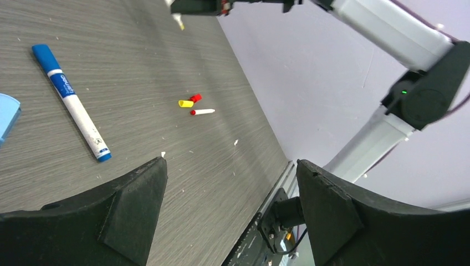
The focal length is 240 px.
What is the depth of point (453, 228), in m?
0.05
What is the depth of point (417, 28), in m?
0.34
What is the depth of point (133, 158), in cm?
31.1
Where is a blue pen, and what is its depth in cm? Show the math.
Position in the image: (41, 51)
Endpoints: (37, 44), (106, 160)
Size in the image = sqrt((106 - 37)**2 + (160 - 44)**2) = 135 px
True size ~ 14.3 cm
Distance = focal length * true size / size in the image = 240 * 14.3 / 135 = 25.4 cm
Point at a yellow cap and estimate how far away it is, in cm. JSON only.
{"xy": [185, 103], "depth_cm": 44.7}
